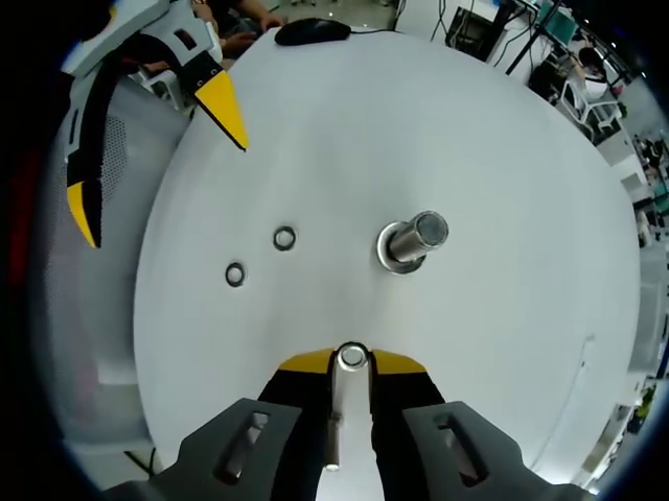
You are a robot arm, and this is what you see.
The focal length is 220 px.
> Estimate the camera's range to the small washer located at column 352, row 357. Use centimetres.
12.2 cm
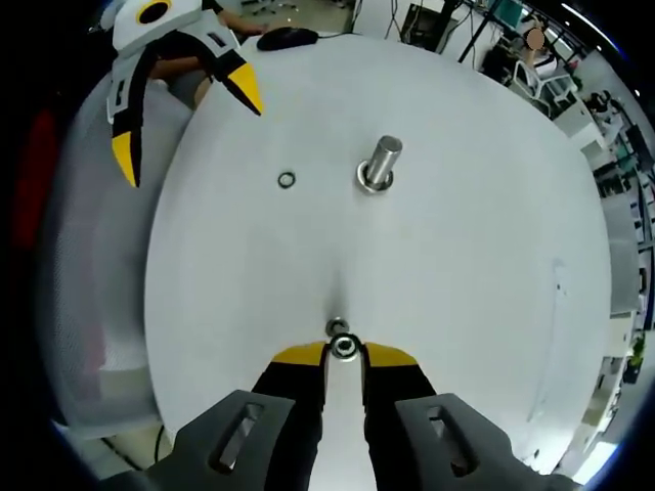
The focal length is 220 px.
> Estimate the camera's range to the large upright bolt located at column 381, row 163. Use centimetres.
16.1 cm
